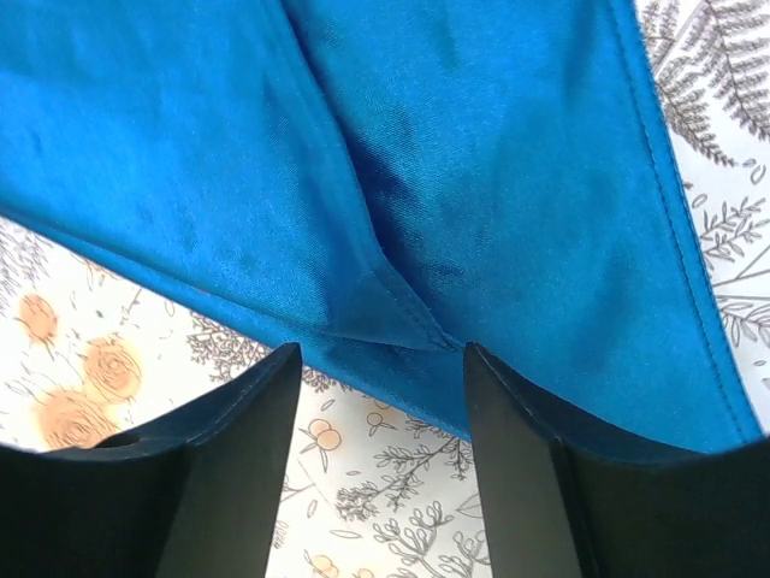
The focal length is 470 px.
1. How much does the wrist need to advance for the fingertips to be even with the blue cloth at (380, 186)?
The approach-axis offset between the TCP and the blue cloth at (380, 186) is 4.9 cm.
